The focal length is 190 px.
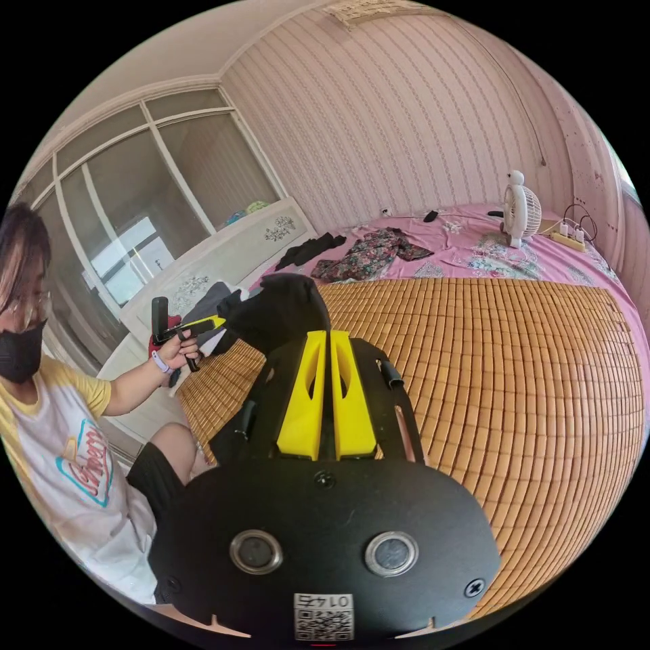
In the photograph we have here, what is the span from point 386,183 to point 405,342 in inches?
60.57

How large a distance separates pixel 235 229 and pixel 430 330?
1.602m

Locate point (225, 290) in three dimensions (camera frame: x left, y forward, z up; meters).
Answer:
(0.484, 0.826, 0.191)

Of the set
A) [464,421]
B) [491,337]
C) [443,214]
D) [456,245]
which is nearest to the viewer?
[464,421]

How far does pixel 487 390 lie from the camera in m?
0.282

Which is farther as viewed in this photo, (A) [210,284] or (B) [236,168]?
(B) [236,168]

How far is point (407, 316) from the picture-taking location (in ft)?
1.734

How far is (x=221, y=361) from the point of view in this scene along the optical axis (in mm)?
801

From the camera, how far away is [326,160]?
1.323 meters

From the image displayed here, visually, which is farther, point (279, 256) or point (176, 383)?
point (279, 256)

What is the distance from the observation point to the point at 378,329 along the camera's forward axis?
1.794ft

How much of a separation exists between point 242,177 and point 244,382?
2305 mm

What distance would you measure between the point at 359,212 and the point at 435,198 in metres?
0.709

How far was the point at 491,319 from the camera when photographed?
38.1 cm

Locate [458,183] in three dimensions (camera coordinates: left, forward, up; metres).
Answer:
(-1.009, 0.970, 1.120)

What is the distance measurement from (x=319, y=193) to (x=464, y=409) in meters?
2.046

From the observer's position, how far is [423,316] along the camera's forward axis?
0.501 meters

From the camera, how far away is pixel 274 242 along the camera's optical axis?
5.335ft

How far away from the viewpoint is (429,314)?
19.45 inches

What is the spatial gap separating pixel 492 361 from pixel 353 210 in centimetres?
178.6

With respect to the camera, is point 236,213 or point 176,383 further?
point 236,213

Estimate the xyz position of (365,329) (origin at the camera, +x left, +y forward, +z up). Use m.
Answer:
(-0.122, 0.570, 0.002)

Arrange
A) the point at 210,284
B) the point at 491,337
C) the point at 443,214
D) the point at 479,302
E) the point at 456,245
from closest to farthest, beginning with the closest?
the point at 491,337 < the point at 479,302 < the point at 456,245 < the point at 443,214 < the point at 210,284
